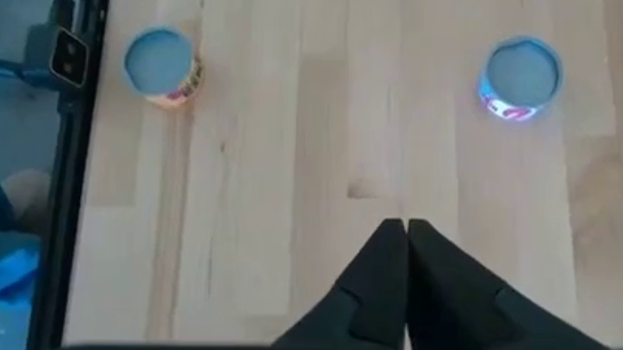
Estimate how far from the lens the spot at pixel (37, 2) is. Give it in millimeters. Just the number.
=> 1483
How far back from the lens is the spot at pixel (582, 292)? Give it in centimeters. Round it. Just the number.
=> 39
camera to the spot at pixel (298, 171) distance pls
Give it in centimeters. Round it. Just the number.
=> 44
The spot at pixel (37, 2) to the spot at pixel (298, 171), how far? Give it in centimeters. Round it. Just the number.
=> 139
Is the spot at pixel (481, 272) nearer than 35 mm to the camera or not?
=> no
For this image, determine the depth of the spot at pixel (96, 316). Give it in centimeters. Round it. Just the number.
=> 44
